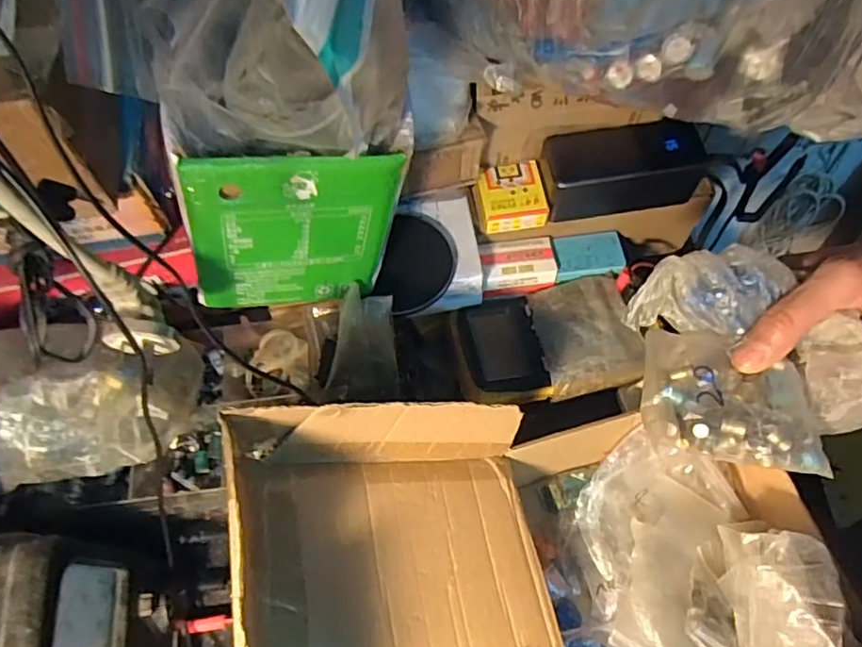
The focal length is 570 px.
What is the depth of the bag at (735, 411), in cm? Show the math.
Edge pixels: (639, 408), (821, 437)
Real size ≈ 10.2 cm
Size in pixels = √((821 - 639)² + (437 - 408)²) = 184 px
Depth = focal length · real size / size in pixels = 570 · 10.2 / 184 = 31.6 cm
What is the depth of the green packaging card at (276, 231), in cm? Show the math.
Edge pixels: (176, 176), (406, 169)
Real size ≈ 14.7 cm
Size in pixels = √((406 - 176)² + (176 - 169)²) = 230 px
Depth = focal length · real size / size in pixels = 570 · 14.7 / 230 = 36.4 cm
